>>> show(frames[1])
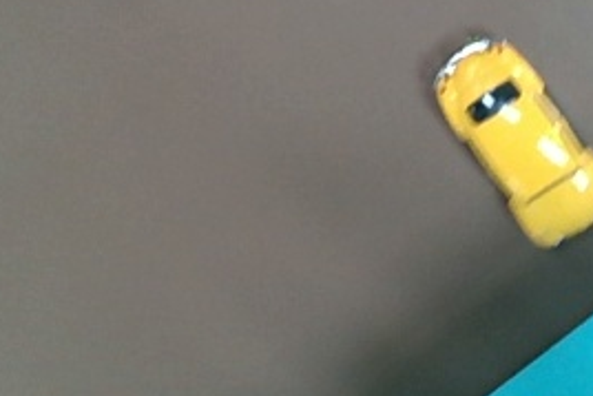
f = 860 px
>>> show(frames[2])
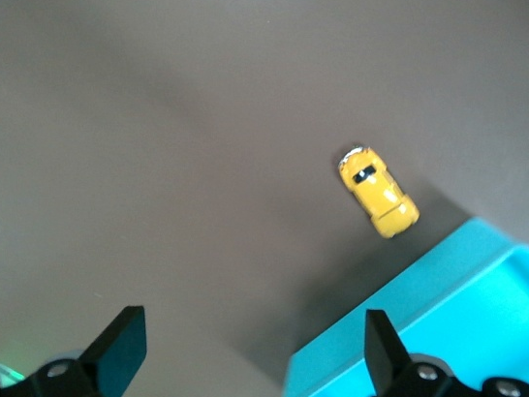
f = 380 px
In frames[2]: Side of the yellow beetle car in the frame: right.
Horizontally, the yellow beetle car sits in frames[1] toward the right.
